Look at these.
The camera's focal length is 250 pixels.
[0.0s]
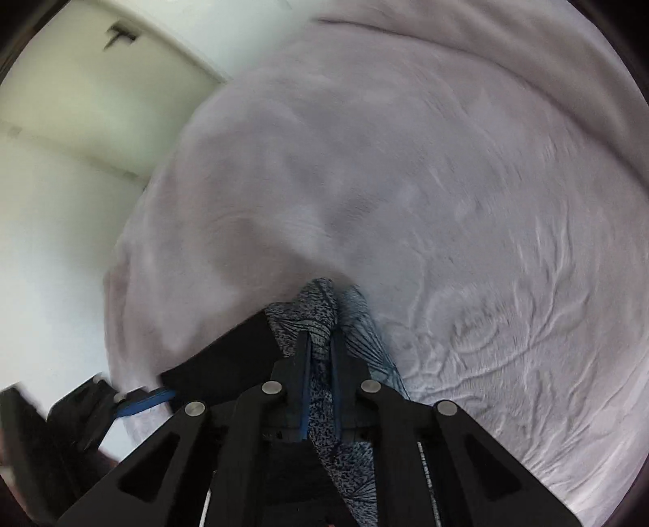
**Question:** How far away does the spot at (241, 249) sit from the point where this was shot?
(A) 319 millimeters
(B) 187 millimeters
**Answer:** (B) 187 millimeters

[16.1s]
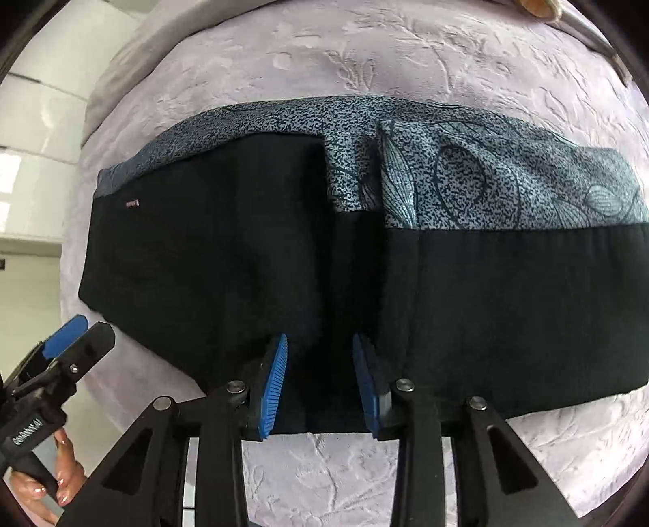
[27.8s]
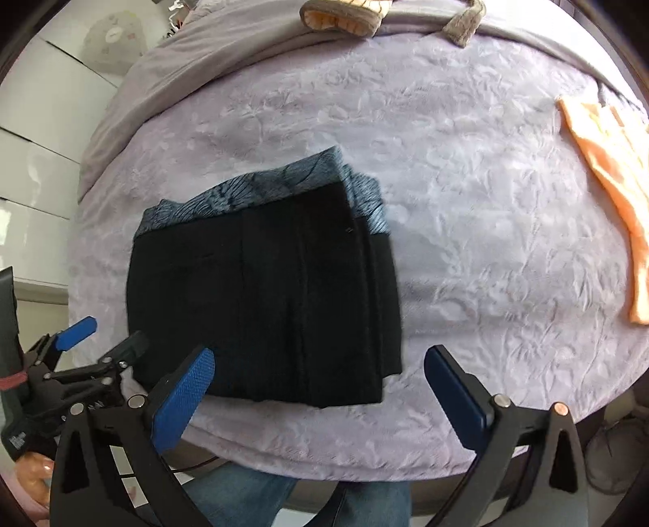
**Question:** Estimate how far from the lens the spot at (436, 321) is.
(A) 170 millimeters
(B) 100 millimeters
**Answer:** (A) 170 millimeters

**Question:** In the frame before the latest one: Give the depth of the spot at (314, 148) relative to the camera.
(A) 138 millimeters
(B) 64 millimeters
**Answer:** (A) 138 millimeters

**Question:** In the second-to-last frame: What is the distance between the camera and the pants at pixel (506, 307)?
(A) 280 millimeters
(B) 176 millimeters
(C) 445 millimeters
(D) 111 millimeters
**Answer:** (D) 111 millimeters

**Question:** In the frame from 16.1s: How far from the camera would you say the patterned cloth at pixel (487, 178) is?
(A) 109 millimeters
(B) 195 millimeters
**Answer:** (A) 109 millimeters

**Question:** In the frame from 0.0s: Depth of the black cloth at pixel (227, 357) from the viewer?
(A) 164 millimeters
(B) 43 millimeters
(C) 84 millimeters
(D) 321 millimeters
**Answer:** (A) 164 millimeters

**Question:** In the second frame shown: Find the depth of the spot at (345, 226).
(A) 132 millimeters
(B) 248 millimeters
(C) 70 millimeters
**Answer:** (A) 132 millimeters

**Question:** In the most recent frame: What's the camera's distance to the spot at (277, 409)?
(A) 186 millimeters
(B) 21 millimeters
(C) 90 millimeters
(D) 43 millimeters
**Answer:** (A) 186 millimeters

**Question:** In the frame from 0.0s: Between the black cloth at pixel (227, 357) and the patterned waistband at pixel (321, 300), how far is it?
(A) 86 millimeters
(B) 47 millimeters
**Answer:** (A) 86 millimeters

